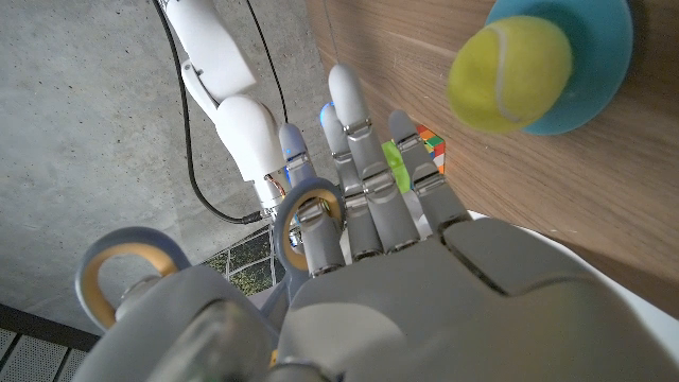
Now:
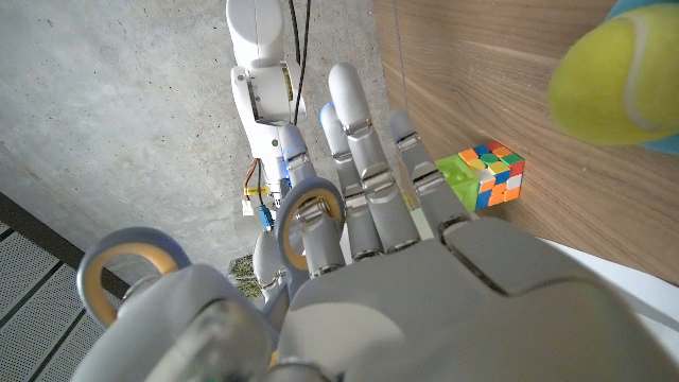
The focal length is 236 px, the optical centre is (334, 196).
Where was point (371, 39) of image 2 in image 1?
[304, 24]
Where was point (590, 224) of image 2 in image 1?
[494, 192]
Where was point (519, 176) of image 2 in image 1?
[442, 155]
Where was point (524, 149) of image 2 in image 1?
[443, 131]
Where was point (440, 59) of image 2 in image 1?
[369, 48]
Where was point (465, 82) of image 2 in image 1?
[391, 70]
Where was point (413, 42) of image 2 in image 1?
[343, 29]
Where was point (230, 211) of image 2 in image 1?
[174, 220]
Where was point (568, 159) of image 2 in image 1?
[474, 139]
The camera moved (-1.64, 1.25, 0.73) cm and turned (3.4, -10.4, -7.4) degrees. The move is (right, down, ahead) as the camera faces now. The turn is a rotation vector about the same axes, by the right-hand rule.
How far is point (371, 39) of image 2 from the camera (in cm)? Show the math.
In image 1: (304, 24)
Lens distortion: small, but non-square pixels can throw off triangulation
Depth by eye ~ 77.6 cm
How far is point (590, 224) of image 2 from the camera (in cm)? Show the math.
In image 1: (494, 192)
Lens distortion: small
Corrected for the turn = (494, 192) rotated by (-3.4, 10.4, 7.4) degrees = (565, 234)
Shift in x = 565 - 590 = -25 px
Pixels from centre = 565 - 334 = 231 px
Depth = (focal length * move right - pixels from centre * move ahead) / shift = (236 * (-1.64) - 231 * 0.73) / (-25) = (-387.04 - 168.63) / (-25) = -555.67 / (-25) = 22.2 cm
